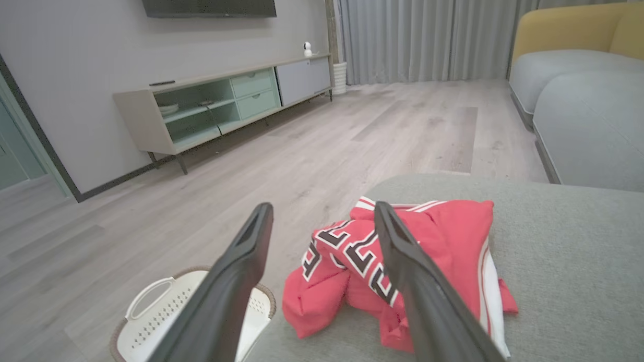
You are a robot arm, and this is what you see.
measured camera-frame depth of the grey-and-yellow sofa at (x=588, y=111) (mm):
748
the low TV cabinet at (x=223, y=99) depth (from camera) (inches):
71.0
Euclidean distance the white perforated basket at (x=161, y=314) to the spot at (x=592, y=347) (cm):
70.5
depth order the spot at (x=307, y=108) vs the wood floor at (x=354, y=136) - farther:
spot at (x=307, y=108)
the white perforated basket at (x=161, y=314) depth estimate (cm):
55.6
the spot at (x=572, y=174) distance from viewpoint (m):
0.708
